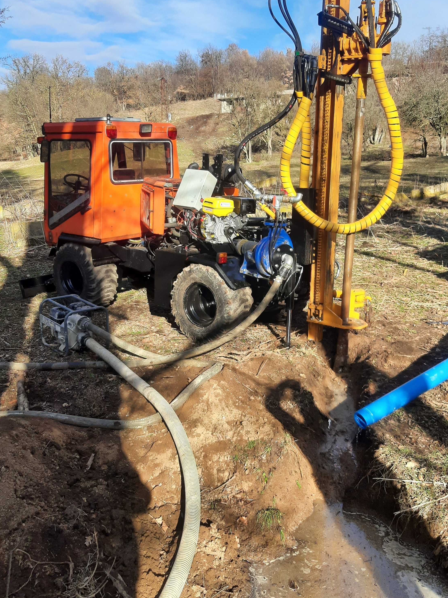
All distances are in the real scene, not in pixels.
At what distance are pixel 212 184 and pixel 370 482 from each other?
3202 millimetres

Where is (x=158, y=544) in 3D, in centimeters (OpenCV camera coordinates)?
(-39, 147, 326)

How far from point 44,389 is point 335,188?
10.2 ft

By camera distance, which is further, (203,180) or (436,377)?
(203,180)

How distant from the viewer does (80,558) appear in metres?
2.94

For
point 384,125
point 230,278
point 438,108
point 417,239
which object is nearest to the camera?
point 230,278

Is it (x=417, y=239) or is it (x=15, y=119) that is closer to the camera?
(x=417, y=239)

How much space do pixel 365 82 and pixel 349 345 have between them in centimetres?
258

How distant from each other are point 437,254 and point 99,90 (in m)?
28.9

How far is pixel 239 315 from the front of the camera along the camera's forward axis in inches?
206

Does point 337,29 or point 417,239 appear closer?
point 337,29

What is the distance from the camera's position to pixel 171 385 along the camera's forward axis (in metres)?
4.50

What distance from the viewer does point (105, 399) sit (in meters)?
4.48

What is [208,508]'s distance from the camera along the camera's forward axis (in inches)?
142

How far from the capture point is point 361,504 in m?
3.93

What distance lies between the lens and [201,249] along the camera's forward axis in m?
5.75

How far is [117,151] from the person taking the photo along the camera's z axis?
6007mm

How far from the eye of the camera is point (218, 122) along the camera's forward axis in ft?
111

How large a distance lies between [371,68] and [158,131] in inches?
112

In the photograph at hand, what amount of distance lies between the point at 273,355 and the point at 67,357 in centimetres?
202

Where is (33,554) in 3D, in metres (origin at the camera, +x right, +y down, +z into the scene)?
(-0.99, 1.32, 2.83)

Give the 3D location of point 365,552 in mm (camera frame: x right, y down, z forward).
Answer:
(919, 1639, 3491)

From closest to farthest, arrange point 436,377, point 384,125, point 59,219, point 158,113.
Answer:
point 436,377 < point 59,219 < point 384,125 < point 158,113
